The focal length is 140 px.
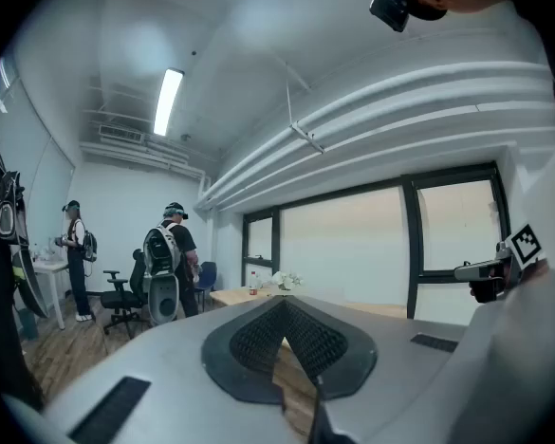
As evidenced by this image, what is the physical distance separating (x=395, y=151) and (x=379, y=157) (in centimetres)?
12.8

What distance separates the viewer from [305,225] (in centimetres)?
178.3

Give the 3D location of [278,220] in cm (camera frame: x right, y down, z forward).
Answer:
(1.4, -2.1, 208.2)

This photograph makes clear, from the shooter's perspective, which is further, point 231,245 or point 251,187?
point 231,245

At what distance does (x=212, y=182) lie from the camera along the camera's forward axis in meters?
3.00

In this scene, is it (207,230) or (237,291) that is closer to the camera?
(237,291)

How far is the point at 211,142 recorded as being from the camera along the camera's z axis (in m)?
2.55

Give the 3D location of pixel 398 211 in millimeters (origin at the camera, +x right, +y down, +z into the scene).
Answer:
(1087, -107, 1059)

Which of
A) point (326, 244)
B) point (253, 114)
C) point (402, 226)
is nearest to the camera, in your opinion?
point (402, 226)

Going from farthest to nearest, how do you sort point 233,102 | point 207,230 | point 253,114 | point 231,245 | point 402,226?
1. point 207,230
2. point 231,245
3. point 253,114
4. point 233,102
5. point 402,226

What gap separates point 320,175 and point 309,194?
1.020ft

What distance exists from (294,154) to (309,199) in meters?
0.67

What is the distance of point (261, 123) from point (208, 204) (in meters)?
1.76

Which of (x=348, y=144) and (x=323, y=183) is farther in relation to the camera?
(x=323, y=183)

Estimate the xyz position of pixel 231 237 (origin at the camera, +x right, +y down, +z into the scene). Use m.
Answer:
(-0.834, 0.278, 2.500)

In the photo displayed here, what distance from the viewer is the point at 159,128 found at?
4.995ft

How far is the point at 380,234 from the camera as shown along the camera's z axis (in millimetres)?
1154

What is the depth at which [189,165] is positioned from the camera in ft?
8.65

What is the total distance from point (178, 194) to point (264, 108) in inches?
92.74

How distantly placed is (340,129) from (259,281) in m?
1.44

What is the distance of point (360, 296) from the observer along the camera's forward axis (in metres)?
1.19

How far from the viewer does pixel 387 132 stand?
823 millimetres

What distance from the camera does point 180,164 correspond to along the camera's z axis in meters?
2.46
